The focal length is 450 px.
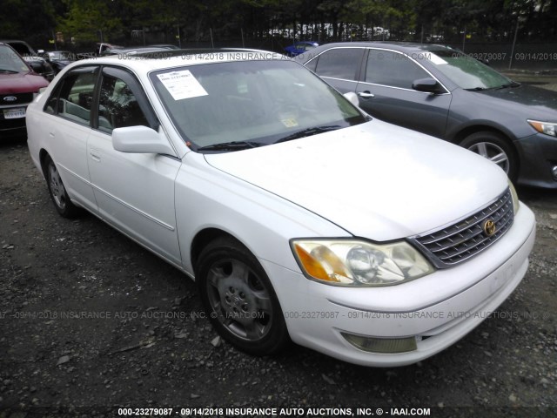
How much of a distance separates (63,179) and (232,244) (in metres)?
2.65

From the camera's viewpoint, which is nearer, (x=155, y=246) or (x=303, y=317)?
(x=303, y=317)

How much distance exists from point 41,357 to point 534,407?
2741 mm

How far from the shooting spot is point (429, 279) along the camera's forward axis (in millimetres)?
2010

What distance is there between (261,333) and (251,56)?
2.23 meters

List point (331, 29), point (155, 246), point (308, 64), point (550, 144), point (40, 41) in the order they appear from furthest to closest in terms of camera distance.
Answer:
point (40, 41) → point (331, 29) → point (308, 64) → point (550, 144) → point (155, 246)

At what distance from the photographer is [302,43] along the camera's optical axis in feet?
85.5

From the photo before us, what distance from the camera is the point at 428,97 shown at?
17.0 ft

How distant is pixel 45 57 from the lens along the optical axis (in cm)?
2222

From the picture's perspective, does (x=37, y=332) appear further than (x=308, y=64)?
No

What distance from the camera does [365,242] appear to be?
200 centimetres

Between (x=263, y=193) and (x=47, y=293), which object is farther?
(x=47, y=293)

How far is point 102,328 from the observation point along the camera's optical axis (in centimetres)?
294

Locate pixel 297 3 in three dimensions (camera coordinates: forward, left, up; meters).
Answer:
(27.38, -1.15, 12.66)

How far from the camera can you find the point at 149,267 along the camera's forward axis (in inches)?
144

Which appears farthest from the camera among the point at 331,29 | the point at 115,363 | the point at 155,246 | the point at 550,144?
the point at 331,29

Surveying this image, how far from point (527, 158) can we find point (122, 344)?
4.08 meters

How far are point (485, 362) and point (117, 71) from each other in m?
3.16

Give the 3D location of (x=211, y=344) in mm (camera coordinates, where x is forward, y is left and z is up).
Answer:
(2729, 413, -830)

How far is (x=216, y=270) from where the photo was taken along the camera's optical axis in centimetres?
258

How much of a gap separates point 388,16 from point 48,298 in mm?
24362

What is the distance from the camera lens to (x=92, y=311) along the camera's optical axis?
313 centimetres

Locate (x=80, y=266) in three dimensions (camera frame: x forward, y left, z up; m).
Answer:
(3.75, 1.67, -0.48)
